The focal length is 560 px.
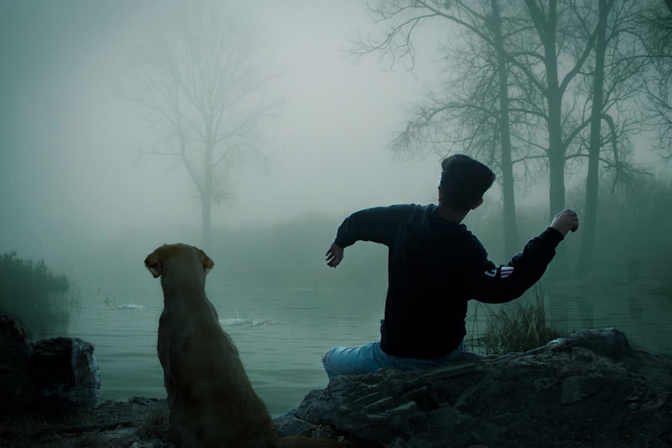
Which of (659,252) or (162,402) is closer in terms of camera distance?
(162,402)

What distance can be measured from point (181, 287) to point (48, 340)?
2.11 meters

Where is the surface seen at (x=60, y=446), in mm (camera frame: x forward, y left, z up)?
(3124, 1521, -1233)

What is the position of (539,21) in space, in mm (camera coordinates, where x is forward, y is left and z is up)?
(15478, -5672, 5649)

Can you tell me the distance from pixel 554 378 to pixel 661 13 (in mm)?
11882

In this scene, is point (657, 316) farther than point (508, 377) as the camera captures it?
Yes

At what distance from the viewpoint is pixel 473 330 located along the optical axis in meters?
6.61

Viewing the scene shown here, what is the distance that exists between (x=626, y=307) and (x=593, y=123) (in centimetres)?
677

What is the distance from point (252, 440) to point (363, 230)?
1.31m

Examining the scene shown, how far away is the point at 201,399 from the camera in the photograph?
2298 millimetres

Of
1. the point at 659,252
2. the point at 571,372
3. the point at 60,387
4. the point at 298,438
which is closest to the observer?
the point at 298,438

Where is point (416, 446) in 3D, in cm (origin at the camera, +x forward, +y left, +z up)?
(240, -35, -96)

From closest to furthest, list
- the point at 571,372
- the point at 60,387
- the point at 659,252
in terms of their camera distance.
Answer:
the point at 571,372 < the point at 60,387 < the point at 659,252

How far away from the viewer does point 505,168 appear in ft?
50.4

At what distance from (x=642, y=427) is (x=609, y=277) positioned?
13.4m

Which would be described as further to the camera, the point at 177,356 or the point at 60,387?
the point at 60,387

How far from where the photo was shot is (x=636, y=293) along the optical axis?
12198 millimetres

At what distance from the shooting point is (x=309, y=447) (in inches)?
92.4

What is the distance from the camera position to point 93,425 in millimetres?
3631

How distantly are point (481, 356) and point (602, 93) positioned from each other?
14.2m

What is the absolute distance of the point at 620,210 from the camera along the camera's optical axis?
15.4 m

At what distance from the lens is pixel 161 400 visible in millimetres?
4643

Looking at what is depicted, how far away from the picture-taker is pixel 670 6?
11.1 metres
